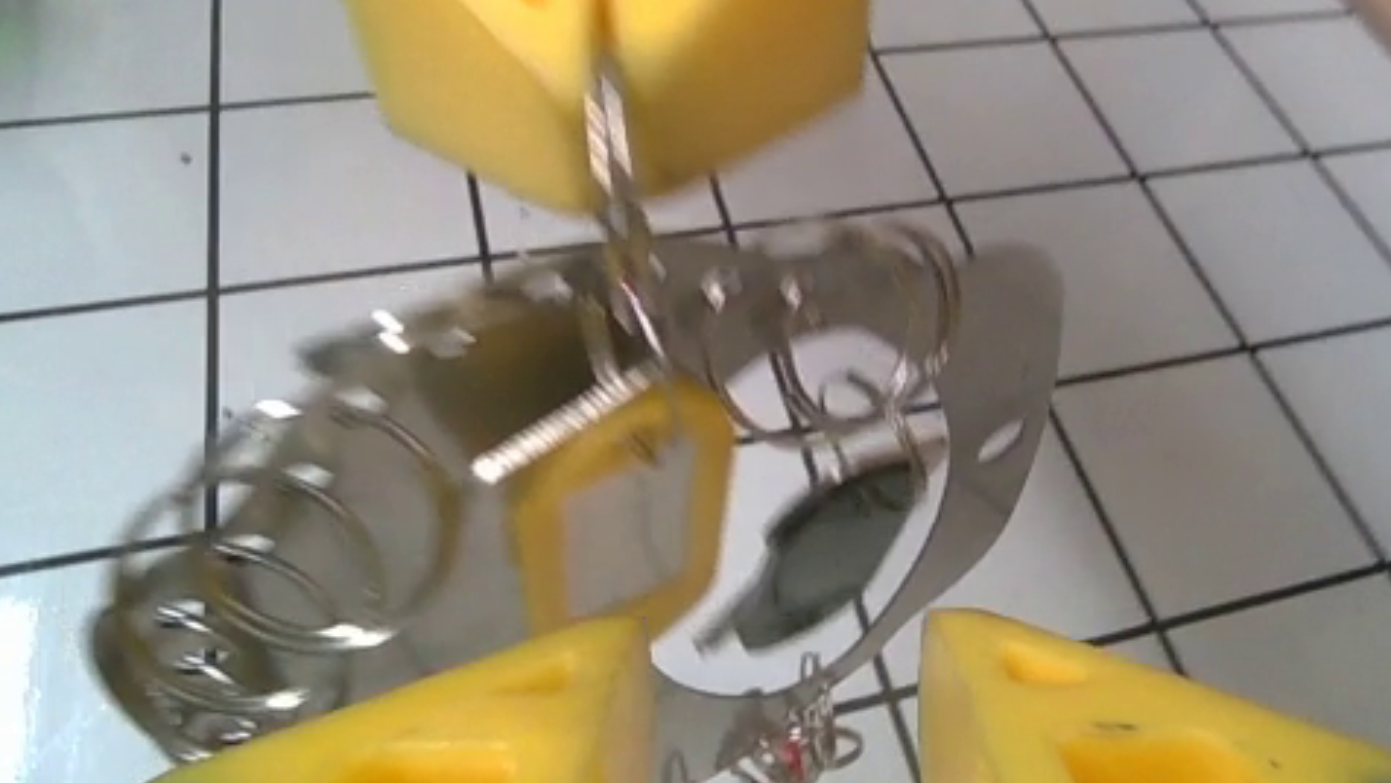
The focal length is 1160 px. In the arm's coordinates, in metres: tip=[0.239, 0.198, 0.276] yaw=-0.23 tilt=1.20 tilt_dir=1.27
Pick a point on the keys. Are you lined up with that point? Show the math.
Keys: pixel (620, 506)
Going straight down, the gripper lands: below the image
Gap right in the image ≈ -0.015 m
Gap up in the image ≈ 0.016 m
Image right, in the arm's axes = (cos(yaw), sin(yaw)) = (cos(-0.23), sin(-0.23)) = (0.974, -0.228)
Image up, in the arm's axes = (-sin(yaw), cos(yaw)) = (0.228, 0.974)
Move = gap right × image right + gap up × image up = -0.015 × (0.974, -0.228) + 0.016 × (0.228, 0.974) = (-0.011, 0.019) m
Target = tip + move = (0.239, 0.198) + (-0.011, 0.019) = (0.228, 0.217) m
Length of the move = √((-0.011)² + 0.019²) = 0.022 m
Lined up (within 0.02 m)? 0.022 ≥ 0.02, so no
